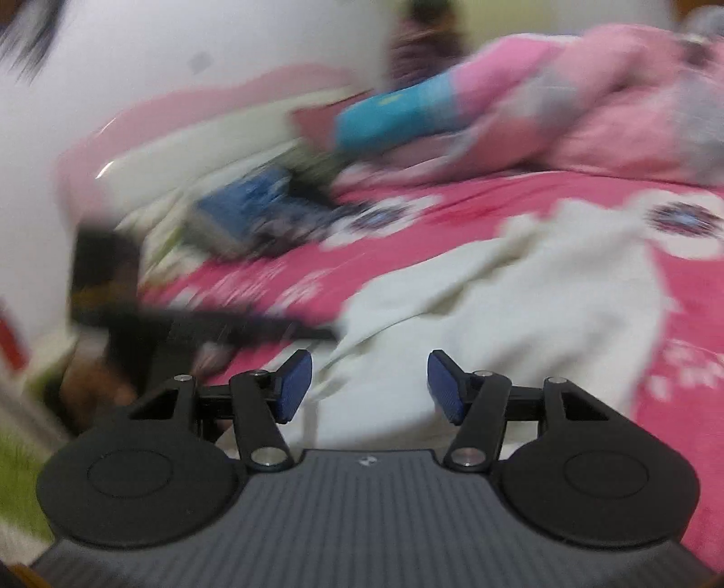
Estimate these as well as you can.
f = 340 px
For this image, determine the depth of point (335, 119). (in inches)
Roughly 53.9 inches.

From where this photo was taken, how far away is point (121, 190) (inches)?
Roughly 31.5 inches.

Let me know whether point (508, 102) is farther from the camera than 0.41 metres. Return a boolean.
True

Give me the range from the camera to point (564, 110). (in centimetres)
Roughly 57.1 centimetres.

